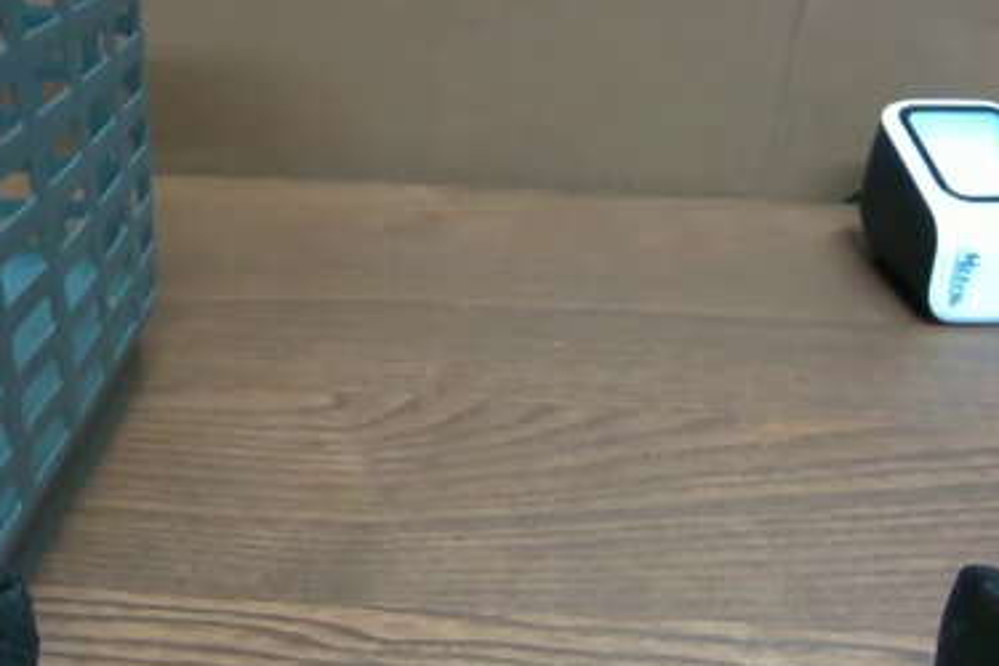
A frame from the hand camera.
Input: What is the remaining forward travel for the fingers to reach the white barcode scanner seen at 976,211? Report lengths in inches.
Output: 13.9in more.
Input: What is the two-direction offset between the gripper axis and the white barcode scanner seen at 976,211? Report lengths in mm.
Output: Shift 262mm right and 80mm down.
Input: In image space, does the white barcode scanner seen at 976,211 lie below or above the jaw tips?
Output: In the image, the white barcode scanner seen at 976,211 is above the jaw tips.
